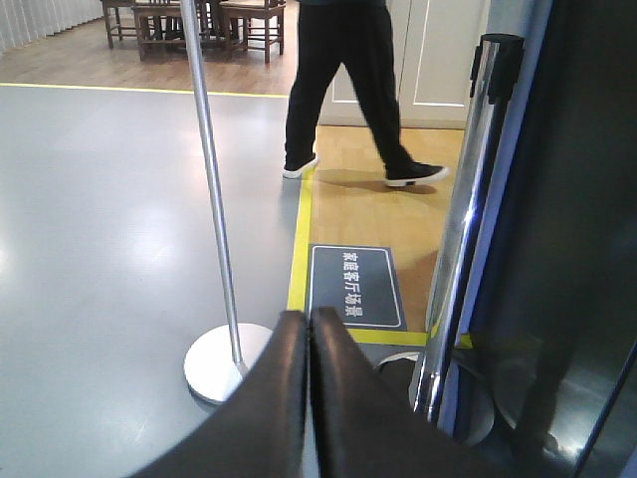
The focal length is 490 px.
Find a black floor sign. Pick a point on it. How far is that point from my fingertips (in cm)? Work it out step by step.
Where the fingertips would meet: at (307, 341), depth ~ 12.0 cm
Black floor sign: at (352, 279), depth ~ 164.5 cm
Forward = object depth - fingertip depth = 164.5 - 12.0 = 152.5 cm
Right of the fingertips ~ 15.4 cm
Down from the fingertips ~ 17.4 cm
Distance = sqrt(forward**2 + right**2 + down**2) = sqrt(152.5**2 + 15.4**2 + 17.4**2) = 154.3 cm
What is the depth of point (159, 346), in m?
1.375
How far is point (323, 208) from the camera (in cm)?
207.0
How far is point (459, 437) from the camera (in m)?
1.085
